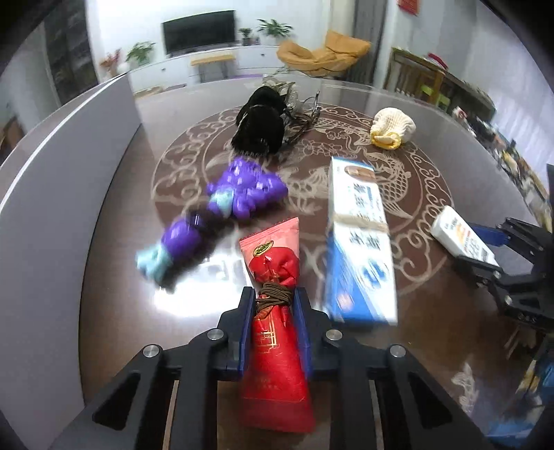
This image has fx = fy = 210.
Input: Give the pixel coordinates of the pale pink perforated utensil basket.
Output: I can't tell, because I don't see any pale pink perforated utensil basket.
